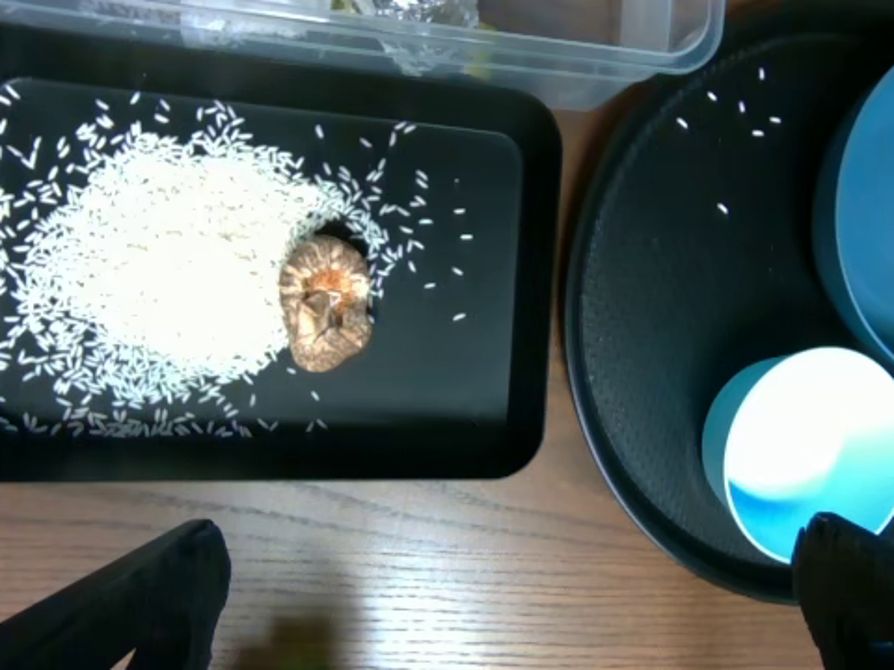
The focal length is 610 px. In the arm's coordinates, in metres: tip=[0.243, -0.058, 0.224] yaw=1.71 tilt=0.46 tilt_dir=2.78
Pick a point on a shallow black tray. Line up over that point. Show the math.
Shallow black tray: at (431, 408)
Going straight down, the gripper lands at: (408, 373)
Gap right in the picture ≈ 0.012 m
Gap up in the picture ≈ -0.020 m
Picture right, in the arm's axes = (cos(yaw), sin(yaw)) = (cos(1.71), sin(1.71)) = (-0.139, 0.990)
Picture up, in the arm's axes = (-sin(yaw), cos(yaw)) = (-0.990, -0.139)
Move = gap right × picture right + gap up × picture up = 0.012 × (-0.139, 0.990) + (-0.020) × (-0.990, -0.139) = (0.018, 0.015) m
Goal = tip + move = (0.243, -0.058) + (0.018, 0.015) = (0.261, -0.043) m
Distance to move = √(0.018² + 0.015²) = 0.023 m
Lined up before the move (within 0.02 m)? 0.023 ≥ 0.02, so no
